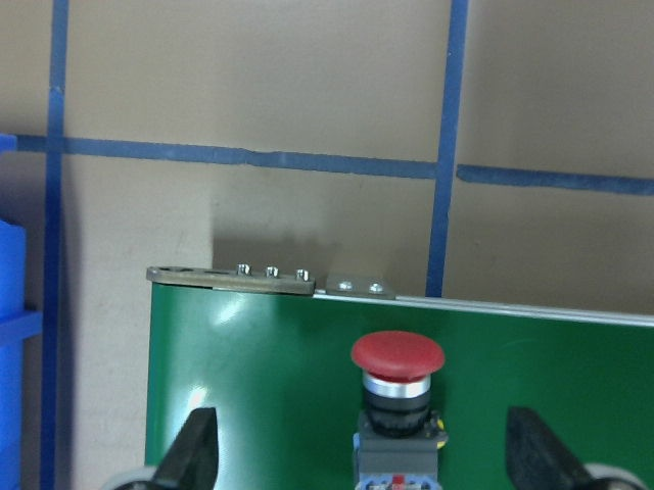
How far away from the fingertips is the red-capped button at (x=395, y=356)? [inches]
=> 2.5 inches
